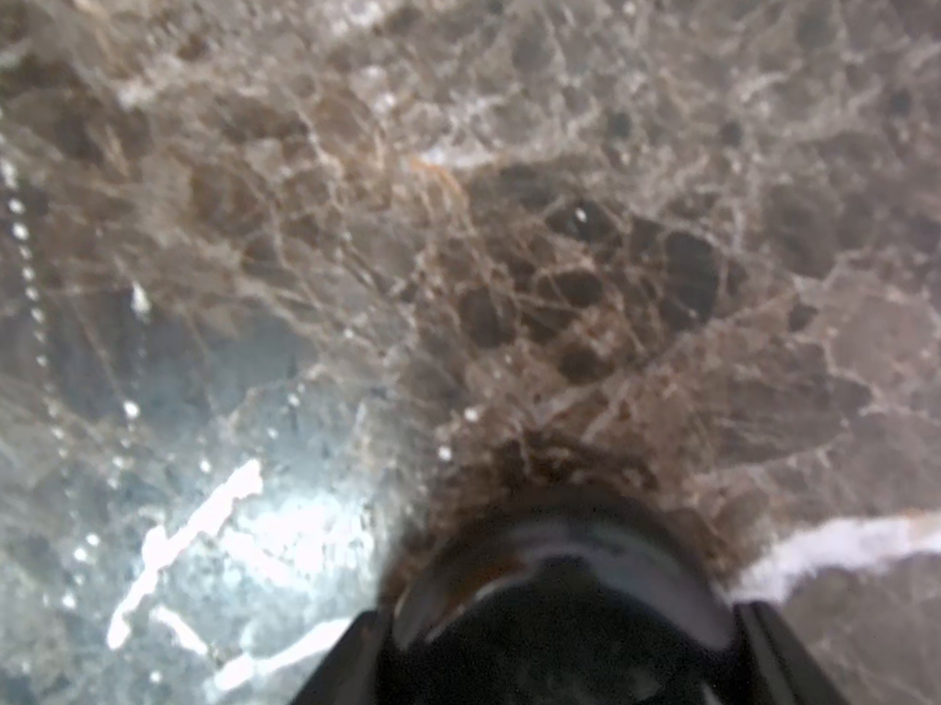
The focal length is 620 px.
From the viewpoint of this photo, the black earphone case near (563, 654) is 79 mm away.
